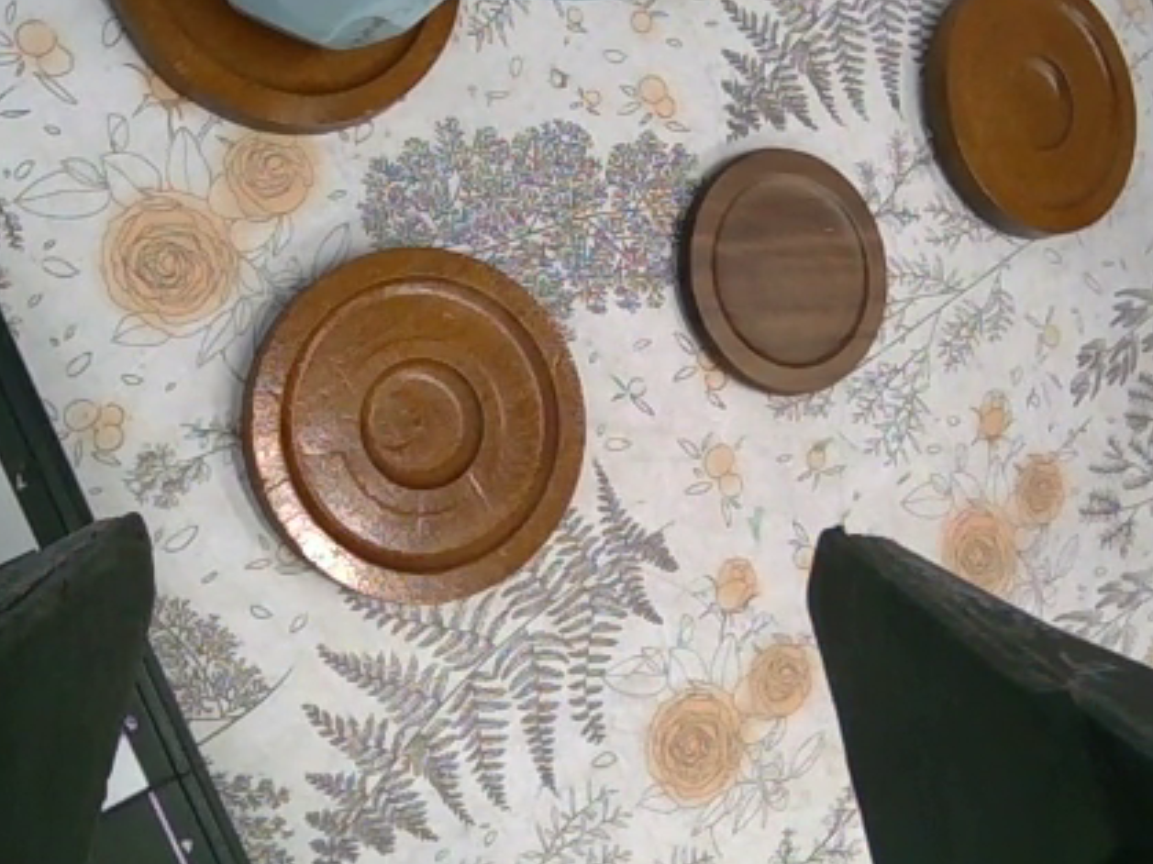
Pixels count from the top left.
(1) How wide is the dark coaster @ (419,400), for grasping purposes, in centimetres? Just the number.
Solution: 10.8
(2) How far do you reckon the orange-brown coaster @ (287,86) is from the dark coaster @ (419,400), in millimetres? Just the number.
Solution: 102
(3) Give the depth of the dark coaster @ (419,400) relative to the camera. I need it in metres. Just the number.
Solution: 0.369
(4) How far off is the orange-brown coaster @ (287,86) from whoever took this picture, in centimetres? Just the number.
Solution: 35.2
